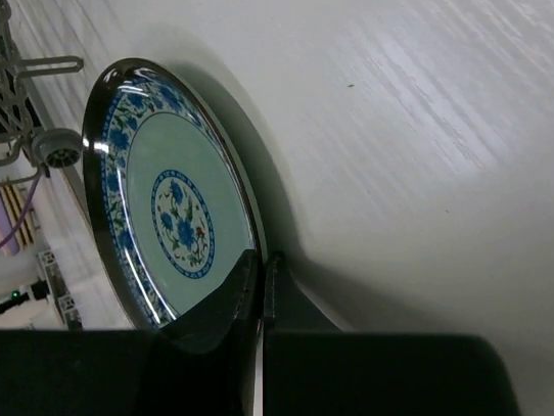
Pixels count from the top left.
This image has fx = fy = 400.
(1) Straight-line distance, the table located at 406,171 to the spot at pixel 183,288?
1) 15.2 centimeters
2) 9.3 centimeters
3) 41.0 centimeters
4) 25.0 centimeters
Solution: 1) 15.2 centimeters
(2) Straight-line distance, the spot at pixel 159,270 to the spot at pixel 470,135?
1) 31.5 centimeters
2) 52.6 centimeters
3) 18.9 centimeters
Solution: 3) 18.9 centimeters
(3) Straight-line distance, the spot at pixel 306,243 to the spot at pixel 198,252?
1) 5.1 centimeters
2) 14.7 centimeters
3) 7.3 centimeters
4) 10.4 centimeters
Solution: 3) 7.3 centimeters
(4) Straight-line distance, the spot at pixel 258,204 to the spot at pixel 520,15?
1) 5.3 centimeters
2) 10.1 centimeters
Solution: 2) 10.1 centimeters
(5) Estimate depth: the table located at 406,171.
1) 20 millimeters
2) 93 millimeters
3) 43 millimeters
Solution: 2) 93 millimeters
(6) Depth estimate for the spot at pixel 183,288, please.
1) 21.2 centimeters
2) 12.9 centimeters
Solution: 1) 21.2 centimeters
